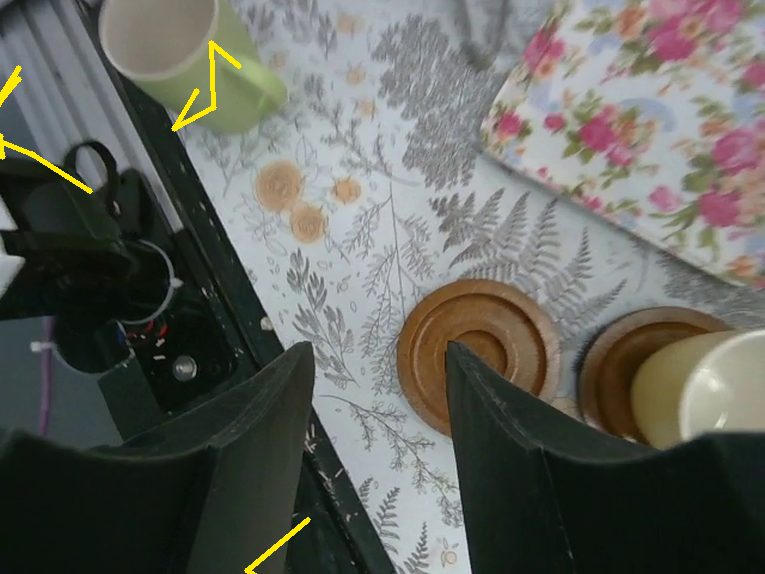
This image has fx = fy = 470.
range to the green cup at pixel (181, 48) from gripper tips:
11.8 in
